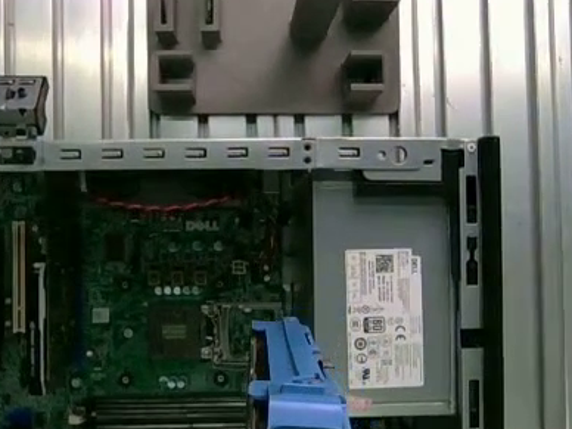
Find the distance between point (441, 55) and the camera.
19.5 inches or so.
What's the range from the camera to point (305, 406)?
It's about 5.2 inches away.
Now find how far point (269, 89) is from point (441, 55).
It's about 5.9 inches.
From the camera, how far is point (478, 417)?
Point (478, 417) sits about 12.6 inches away.
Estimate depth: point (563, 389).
Point (563, 389) sits about 19.5 inches away.
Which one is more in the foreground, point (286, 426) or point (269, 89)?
I'd say point (286, 426).
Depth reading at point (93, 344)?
17.7 inches from the camera.
